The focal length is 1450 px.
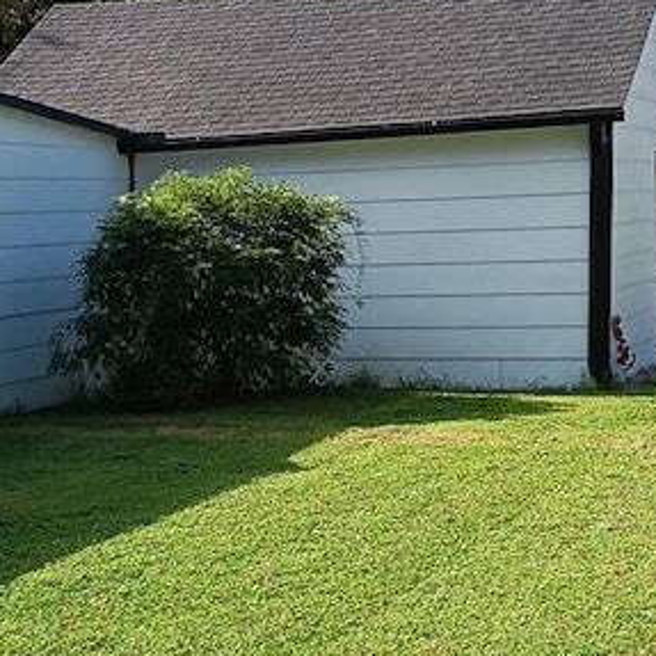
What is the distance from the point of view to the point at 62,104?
15.8 m

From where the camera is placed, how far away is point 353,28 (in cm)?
1553

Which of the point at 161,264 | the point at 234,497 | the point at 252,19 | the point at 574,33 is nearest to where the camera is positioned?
the point at 234,497

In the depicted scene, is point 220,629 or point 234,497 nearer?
point 220,629

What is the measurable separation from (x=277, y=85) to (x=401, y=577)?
938 cm

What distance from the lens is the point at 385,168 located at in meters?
13.5

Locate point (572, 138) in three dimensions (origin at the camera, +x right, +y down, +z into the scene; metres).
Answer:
(2.12, -1.63, 12.81)

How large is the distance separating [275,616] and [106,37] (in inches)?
496

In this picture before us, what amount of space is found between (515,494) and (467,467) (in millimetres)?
858

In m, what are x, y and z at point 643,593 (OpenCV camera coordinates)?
(1.27, 1.07, 5.81)

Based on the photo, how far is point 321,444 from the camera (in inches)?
381

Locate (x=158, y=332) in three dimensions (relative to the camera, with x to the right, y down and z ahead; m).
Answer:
(-1.38, 0.04, 11.83)

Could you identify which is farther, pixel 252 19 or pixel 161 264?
pixel 252 19

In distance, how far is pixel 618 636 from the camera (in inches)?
206

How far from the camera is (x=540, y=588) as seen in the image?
5922mm

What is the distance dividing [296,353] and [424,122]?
2.41 metres

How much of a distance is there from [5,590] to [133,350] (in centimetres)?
604

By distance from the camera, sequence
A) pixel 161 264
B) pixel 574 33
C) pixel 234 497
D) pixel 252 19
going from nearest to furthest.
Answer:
pixel 234 497, pixel 161 264, pixel 574 33, pixel 252 19

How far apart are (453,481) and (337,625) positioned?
114 inches

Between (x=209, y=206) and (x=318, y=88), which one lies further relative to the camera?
(x=318, y=88)

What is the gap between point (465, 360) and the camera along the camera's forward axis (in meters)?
13.4

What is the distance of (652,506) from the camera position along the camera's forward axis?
7459mm

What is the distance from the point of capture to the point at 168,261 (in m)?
11.6
